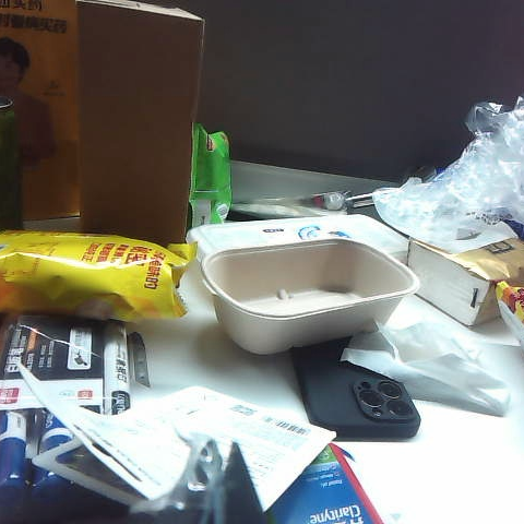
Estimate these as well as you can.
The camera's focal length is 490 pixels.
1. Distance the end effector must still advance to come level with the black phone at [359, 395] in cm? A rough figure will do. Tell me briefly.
About 20 cm along the axis.
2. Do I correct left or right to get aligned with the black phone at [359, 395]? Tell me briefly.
Pretty sure it's right.
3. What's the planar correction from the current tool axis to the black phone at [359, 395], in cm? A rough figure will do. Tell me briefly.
The gripper should go 7 cm right and 18 cm down.
